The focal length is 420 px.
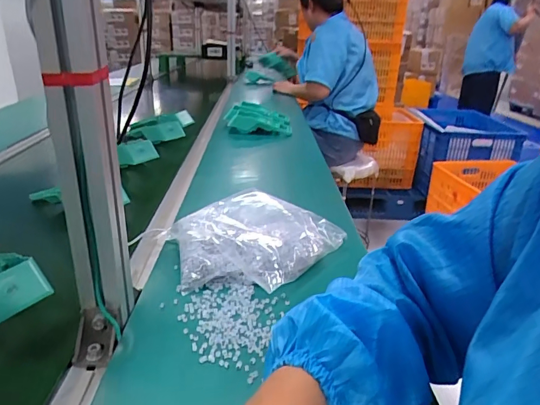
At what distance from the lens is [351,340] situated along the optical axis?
0.276m

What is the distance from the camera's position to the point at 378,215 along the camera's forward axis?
2438 millimetres

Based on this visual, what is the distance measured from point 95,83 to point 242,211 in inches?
11.97

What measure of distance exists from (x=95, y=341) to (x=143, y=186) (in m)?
0.591

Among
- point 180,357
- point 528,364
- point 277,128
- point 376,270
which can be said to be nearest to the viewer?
point 528,364

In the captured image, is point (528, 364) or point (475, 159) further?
point (475, 159)

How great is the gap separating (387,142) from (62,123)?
7.462ft

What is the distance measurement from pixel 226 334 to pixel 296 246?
0.538 feet

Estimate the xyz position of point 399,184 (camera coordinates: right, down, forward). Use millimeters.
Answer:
(760, -103, 2497)

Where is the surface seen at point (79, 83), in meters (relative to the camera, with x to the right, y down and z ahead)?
(-0.151, -0.095, 0.338)

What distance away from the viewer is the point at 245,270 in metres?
0.536

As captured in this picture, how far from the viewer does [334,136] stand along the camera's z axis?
1868 millimetres

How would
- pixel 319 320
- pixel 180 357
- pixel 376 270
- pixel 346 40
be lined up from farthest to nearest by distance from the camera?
pixel 346 40 → pixel 180 357 → pixel 376 270 → pixel 319 320

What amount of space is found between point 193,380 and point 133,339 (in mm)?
78

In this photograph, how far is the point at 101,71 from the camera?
0.350 metres

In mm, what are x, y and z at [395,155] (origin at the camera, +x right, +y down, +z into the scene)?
(725, -272, 2464)

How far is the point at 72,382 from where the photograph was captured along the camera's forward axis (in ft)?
1.269

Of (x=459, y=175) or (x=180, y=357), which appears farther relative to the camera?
(x=459, y=175)

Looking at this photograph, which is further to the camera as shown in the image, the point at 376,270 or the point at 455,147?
the point at 455,147

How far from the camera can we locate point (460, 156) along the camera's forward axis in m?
2.208

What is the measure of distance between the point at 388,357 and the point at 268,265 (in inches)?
10.29

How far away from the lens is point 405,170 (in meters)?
2.493

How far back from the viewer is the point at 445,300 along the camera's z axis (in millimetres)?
315
